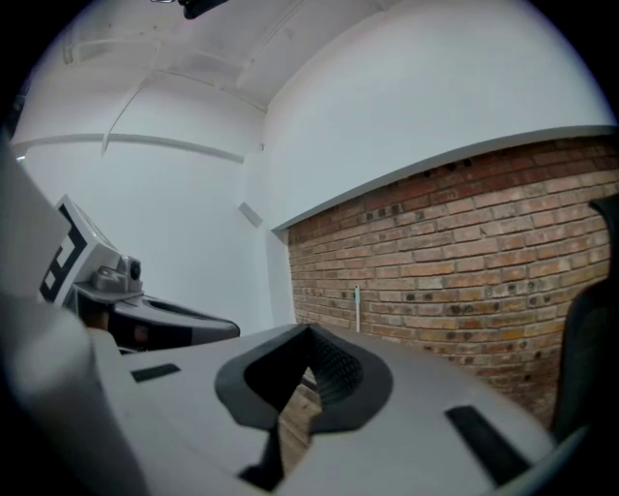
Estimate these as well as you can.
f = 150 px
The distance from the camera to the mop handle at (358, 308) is 699 millimeters.
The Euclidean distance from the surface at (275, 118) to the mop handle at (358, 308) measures 1879 millimeters.
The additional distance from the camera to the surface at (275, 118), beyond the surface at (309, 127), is 406 millimeters.
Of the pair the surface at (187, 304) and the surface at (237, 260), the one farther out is the surface at (237, 260).
